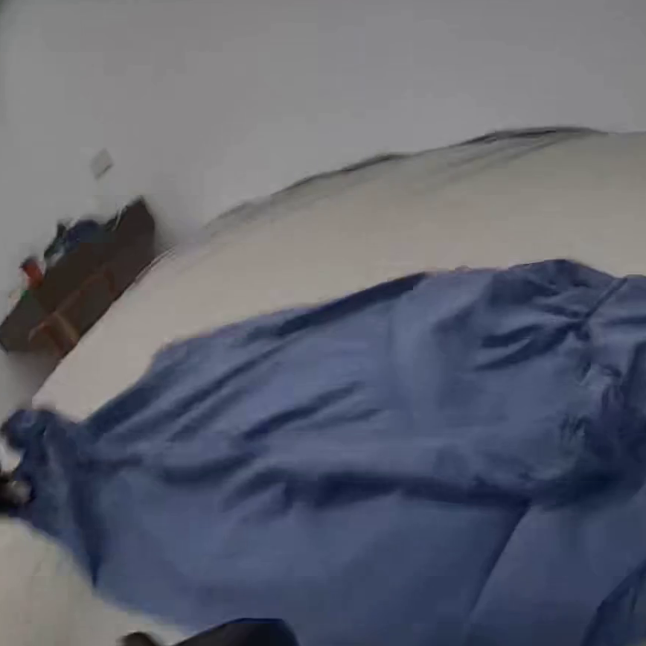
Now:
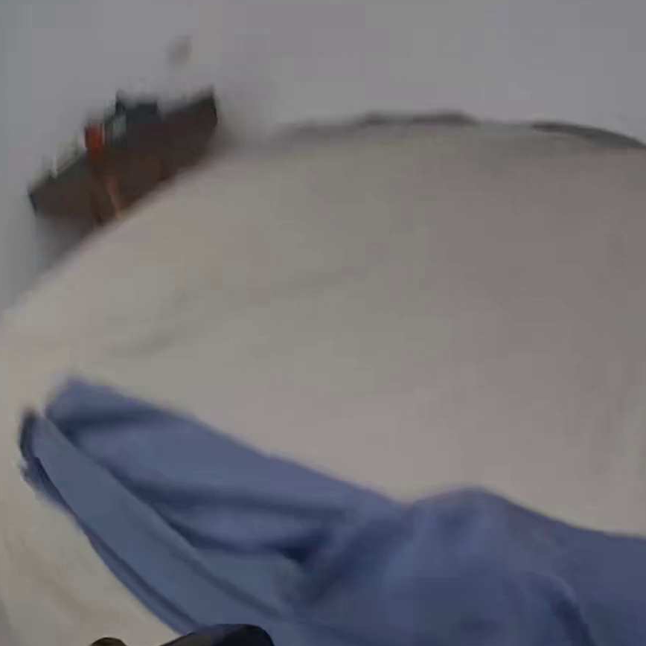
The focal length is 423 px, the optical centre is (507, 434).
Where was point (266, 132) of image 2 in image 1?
[203, 225]
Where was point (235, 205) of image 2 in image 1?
[158, 317]
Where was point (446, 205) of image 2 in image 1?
[354, 262]
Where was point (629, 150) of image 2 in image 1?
[576, 141]
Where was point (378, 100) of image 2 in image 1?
[301, 163]
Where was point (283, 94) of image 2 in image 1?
[209, 181]
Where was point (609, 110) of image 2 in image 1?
[543, 104]
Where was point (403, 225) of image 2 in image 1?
[302, 303]
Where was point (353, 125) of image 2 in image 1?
[284, 195]
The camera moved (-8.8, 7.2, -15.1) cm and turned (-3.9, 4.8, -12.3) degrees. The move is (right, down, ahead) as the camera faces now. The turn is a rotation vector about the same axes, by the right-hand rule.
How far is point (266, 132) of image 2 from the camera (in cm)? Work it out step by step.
Match in image 1: (203, 225)
Lens distortion: too large to triangulate
Estimated depth ≈ 118.6 cm
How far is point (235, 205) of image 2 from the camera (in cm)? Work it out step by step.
Match in image 1: (158, 317)
Lens distortion: too large to triangulate
Estimated depth ≈ 70.9 cm
